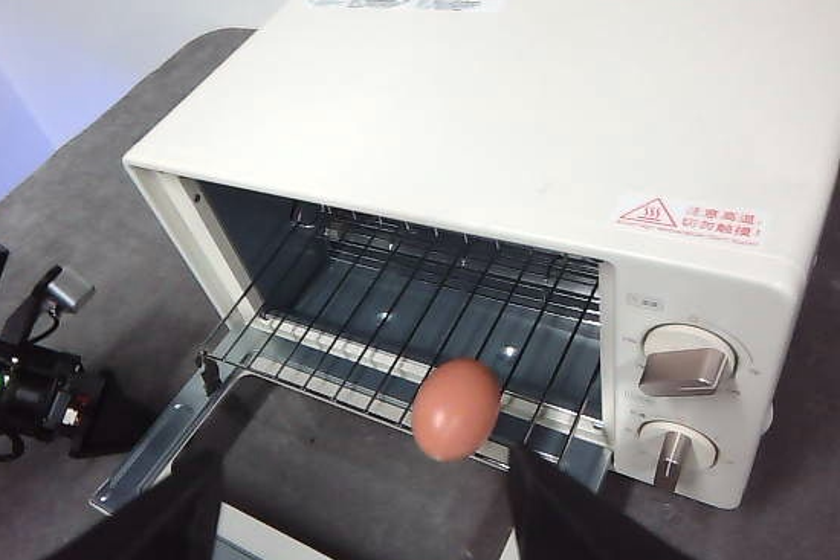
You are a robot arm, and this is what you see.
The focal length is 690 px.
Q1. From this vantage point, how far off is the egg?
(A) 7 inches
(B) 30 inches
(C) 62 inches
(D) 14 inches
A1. (D)

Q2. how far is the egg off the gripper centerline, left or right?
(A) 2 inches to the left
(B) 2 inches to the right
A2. (B)

